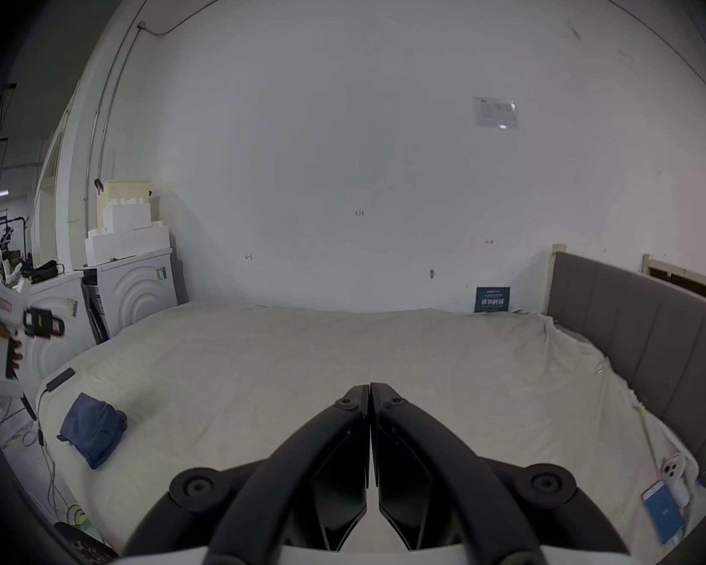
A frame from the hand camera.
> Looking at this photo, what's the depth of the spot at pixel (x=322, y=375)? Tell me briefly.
Around 649 mm.
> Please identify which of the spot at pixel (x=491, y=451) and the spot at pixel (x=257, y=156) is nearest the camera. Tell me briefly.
That would be the spot at pixel (x=491, y=451).
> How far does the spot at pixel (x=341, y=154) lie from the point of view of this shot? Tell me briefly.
It's roughly 1063 mm from the lens.
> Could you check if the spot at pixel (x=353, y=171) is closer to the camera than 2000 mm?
Yes
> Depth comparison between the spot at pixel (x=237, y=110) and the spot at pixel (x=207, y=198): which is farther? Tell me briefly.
Probably the spot at pixel (x=207, y=198).
